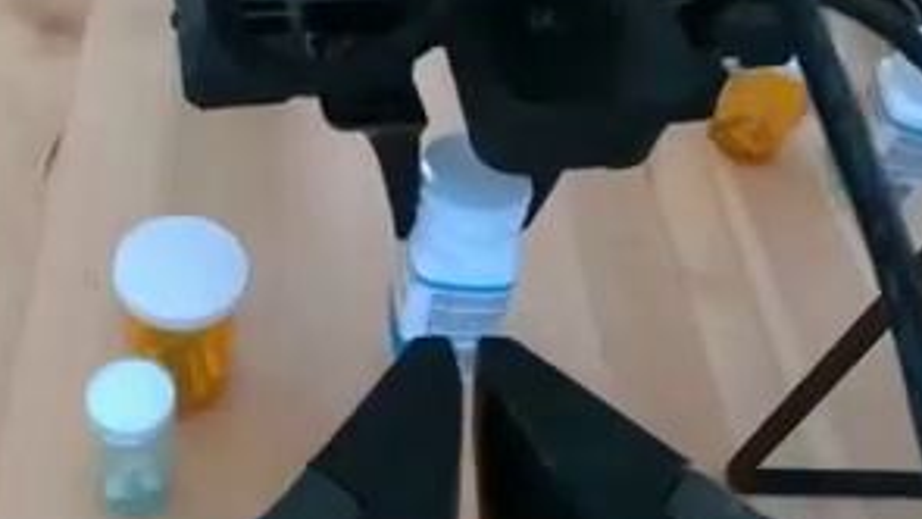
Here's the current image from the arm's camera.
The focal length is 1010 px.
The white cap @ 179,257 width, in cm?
About 4.5 centimetres

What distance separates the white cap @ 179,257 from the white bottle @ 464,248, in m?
About 0.097 metres

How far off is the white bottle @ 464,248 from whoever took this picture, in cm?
About 33.0 centimetres

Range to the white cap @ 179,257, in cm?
About 34.5 centimetres

